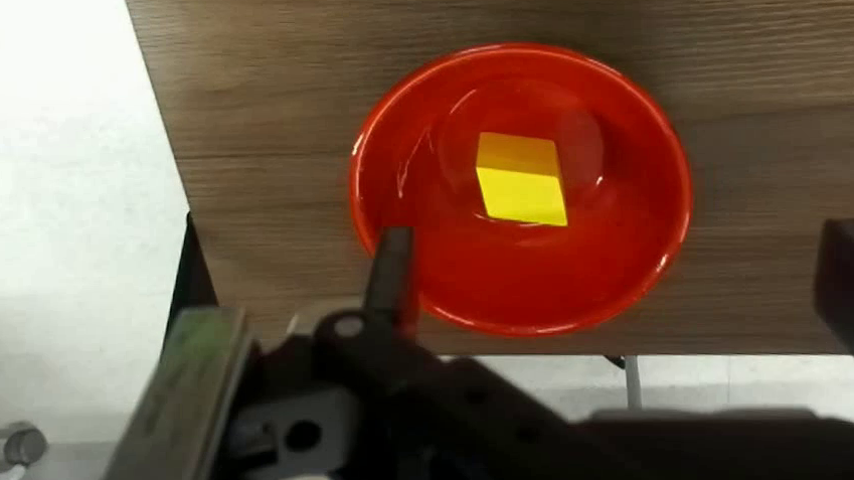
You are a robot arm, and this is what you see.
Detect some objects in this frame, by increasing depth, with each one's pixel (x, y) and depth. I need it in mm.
yellow block: [519, 177]; 345 mm
red bowl: [626, 173]; 372 mm

